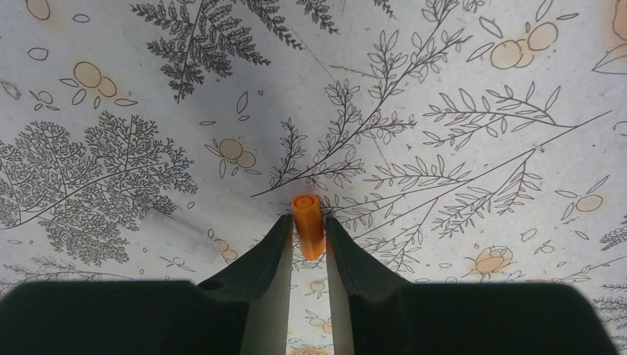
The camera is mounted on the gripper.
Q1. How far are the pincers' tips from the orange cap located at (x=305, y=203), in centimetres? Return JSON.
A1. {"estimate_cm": 1.3}

